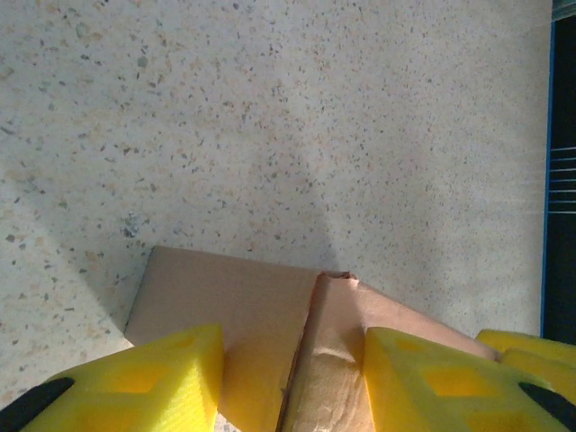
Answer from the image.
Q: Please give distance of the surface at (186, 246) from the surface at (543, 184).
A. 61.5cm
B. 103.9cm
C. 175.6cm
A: A. 61.5cm
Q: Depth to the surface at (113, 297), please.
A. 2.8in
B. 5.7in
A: B. 5.7in
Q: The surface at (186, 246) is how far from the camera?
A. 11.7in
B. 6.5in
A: B. 6.5in
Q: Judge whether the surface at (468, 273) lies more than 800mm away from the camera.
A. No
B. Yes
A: A. No
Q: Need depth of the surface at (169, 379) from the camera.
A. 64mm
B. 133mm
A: A. 64mm
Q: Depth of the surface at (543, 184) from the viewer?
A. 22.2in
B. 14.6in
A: A. 22.2in
